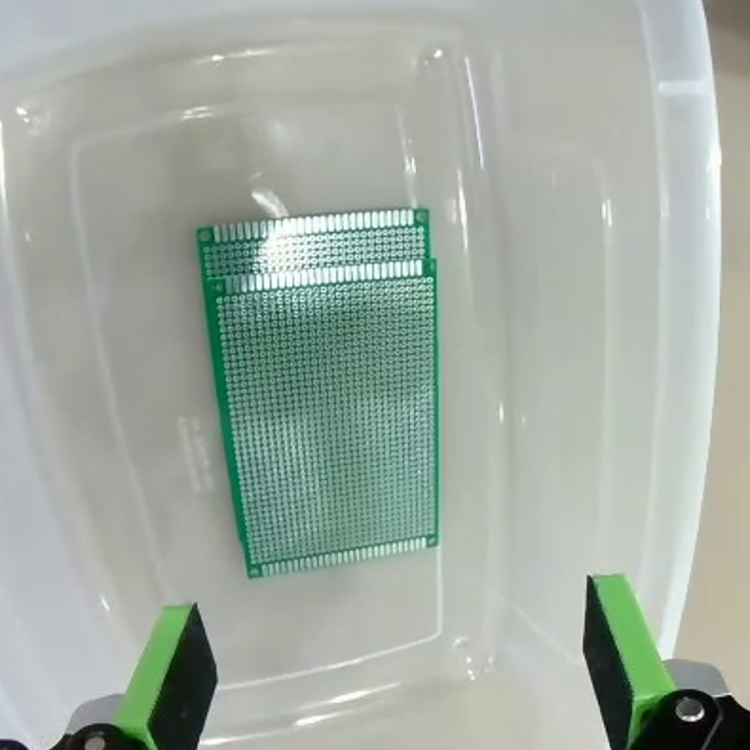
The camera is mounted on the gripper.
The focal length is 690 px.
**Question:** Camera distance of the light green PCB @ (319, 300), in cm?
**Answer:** I'd say 24.1 cm.

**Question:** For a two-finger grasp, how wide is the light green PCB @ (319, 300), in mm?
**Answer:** About 83 mm, judging by the image.

